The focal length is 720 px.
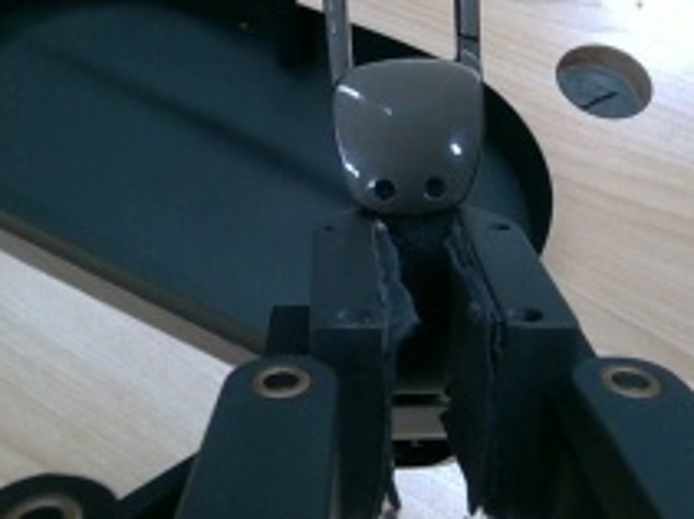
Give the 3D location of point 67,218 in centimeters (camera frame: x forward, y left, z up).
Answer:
(31.3, 12.2, 1.8)

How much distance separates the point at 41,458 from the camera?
268 mm

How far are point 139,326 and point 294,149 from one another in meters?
0.107

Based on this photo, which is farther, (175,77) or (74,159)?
(175,77)

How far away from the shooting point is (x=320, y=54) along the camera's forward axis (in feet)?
1.170

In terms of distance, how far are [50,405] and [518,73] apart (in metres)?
0.267

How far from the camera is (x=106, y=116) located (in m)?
0.338

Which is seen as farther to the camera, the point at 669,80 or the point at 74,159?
the point at 669,80

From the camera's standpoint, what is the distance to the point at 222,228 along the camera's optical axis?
31.4 centimetres

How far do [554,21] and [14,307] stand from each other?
0.995 ft

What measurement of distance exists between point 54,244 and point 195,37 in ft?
0.446

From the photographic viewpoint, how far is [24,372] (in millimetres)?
282

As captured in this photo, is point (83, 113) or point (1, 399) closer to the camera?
point (1, 399)

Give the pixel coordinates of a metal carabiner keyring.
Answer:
(406, 80)

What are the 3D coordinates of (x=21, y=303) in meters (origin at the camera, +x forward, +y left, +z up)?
(0.295, 0.134, -0.018)

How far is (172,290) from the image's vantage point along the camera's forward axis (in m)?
0.273

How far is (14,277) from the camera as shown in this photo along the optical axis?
0.985 ft

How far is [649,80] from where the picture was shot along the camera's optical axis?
0.367 metres
